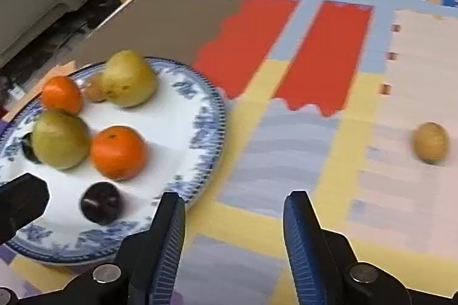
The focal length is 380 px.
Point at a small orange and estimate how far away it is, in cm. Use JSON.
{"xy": [118, 154], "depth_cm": 24.8}
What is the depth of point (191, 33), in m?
0.408
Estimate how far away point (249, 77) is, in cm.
33.4
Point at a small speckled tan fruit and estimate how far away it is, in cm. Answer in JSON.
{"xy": [429, 139], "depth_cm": 22.5}
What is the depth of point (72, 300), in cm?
6.2
